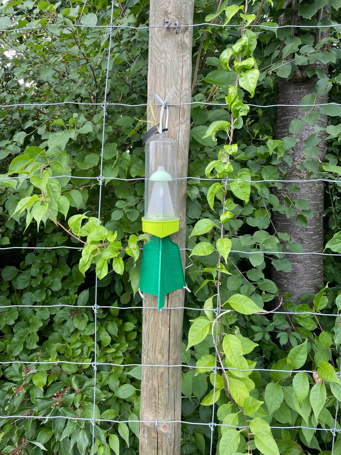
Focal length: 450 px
How much distance separates the camera from the white zip tie seen at (163, 109)?
Approximately 0.949 m.
How far away from the viewer does the insect trap sit?
I'd say 0.913 m.
Report the depth value at the point at (311, 194).
Depth: 1.336 m.
Let me know how far beyond the point at (17, 165) the point at (278, 320) sits along the viewing direction.
About 0.226 m further away.
Length of the straight line joining the point at (311, 194) and the clear plastic cylinder seen at (161, 179)?
Roughly 0.620 m in a straight line.
Distance, the insect trap seen at (161, 221) to the white zip tie seen at (163, 109)?
About 0.238 m, straight-line.
quick q: the clear plastic cylinder under 1.2 m from the cam?
Yes.
